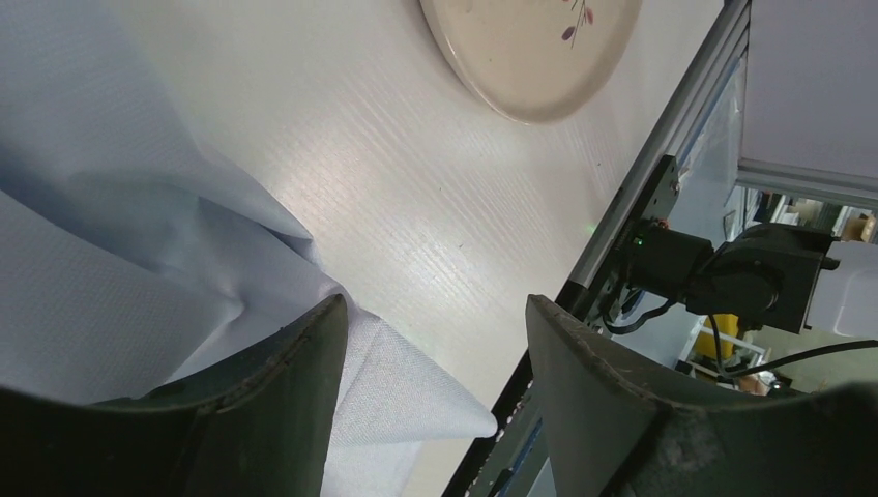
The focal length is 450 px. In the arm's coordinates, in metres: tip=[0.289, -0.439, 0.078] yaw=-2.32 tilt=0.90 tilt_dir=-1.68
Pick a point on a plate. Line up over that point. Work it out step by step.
Plate: pixel (531, 51)
Where the gripper would land: (331, 252)
Offset right in the picture ≈ 0.128 m
Offset up in the picture ≈ 0.081 m
Picture right, in the arm's axes = (cos(yaw), sin(yaw)) = (cos(-2.32), sin(-2.32)) = (-0.681, -0.732)
Picture up, in the arm's axes = (-sin(yaw), cos(yaw)) = (0.732, -0.681)
Move = offset right * picture right + offset up * picture up = 0.128 * (-0.681, -0.732) + 0.081 * (0.732, -0.681) = (-0.028, -0.149) m
New position = tip + move = (0.289, -0.439) + (-0.028, -0.149) = (0.261, -0.588) m
Length of the move = sqrt((-0.028)^2 + (-0.149)^2) = 0.152 m
Lined up to begin with (within 0.02 m)? 0.152 >= 0.02, so no
